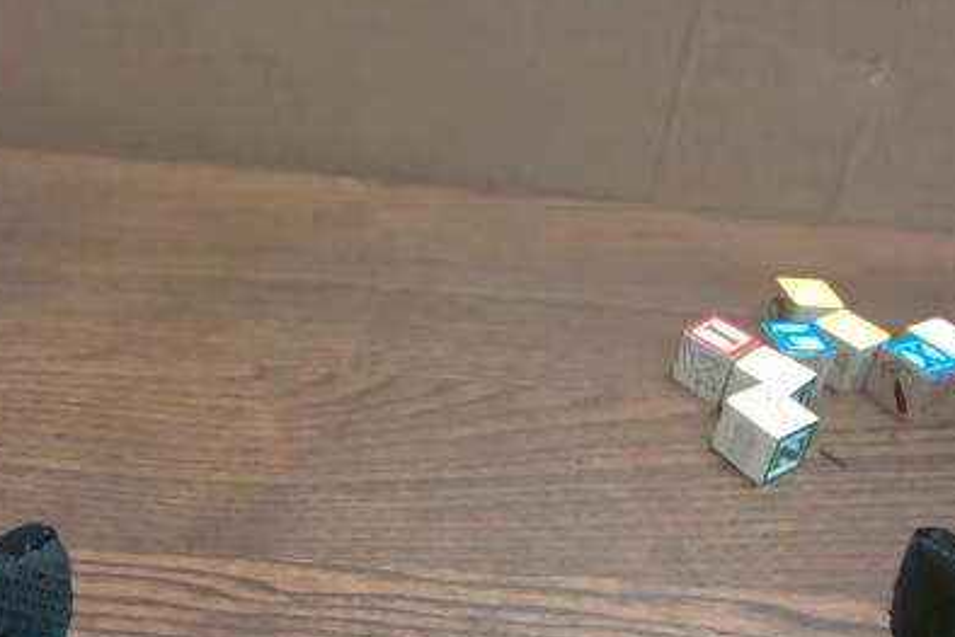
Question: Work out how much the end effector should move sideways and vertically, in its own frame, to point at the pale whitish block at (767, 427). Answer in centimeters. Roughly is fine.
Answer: right: 13 cm / down: 13 cm

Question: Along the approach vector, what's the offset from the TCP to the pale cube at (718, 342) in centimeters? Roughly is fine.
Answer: 28 cm

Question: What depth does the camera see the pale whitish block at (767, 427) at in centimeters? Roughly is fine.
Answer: 35 cm

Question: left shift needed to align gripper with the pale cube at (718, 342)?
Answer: no

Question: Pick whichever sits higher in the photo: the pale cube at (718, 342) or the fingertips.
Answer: the pale cube at (718, 342)

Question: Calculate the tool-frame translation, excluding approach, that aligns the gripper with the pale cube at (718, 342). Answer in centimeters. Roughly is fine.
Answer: right: 13 cm / down: 13 cm

